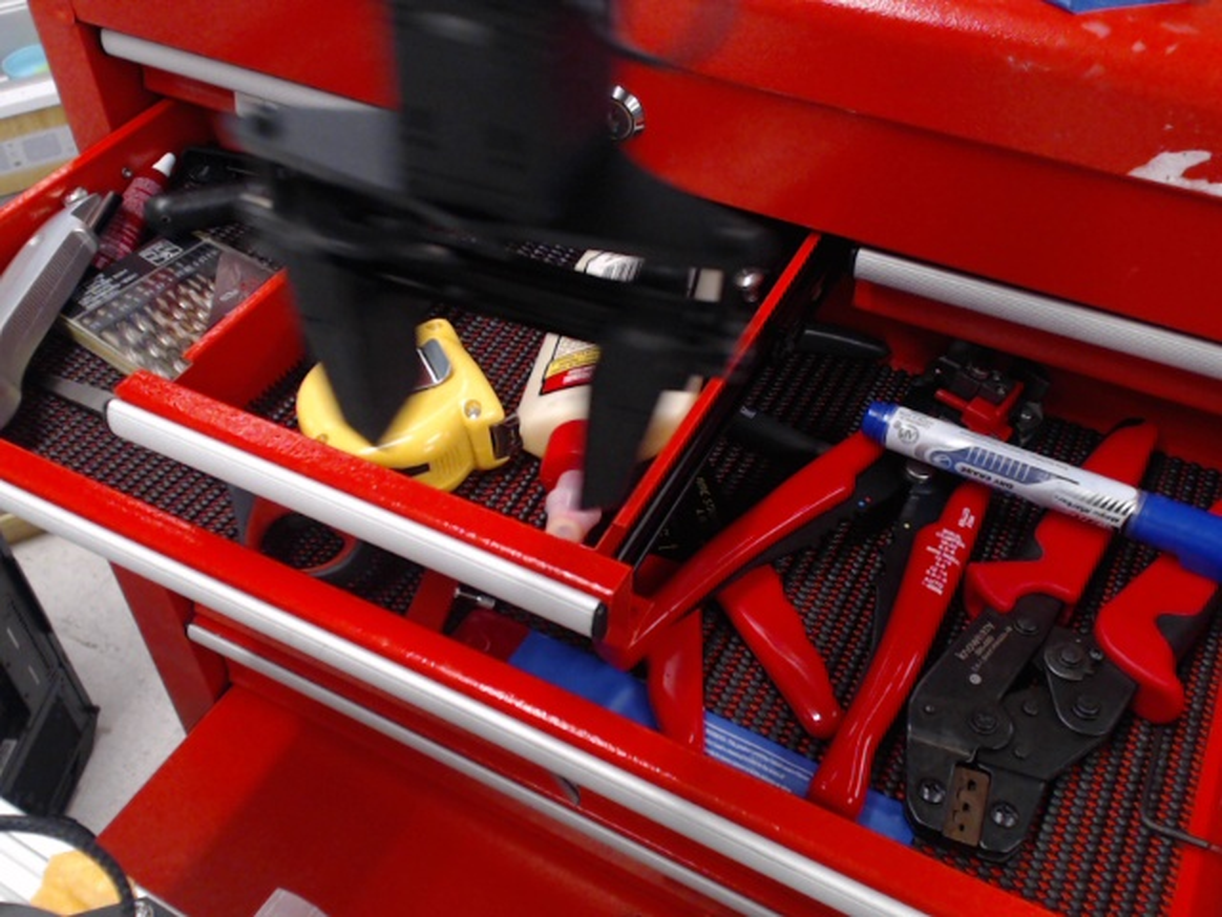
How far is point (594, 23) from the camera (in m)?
0.199
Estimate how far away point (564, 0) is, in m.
0.180
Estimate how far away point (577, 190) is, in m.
0.205
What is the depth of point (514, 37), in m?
0.174
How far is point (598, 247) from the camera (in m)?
0.198
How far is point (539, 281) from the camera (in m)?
0.216
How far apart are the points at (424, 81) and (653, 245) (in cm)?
4.5
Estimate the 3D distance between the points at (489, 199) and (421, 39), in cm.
2.8
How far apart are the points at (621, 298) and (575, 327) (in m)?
0.010
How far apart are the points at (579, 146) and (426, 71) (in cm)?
3.7
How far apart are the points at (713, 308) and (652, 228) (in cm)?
1.8
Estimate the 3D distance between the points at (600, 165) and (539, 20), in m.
0.042
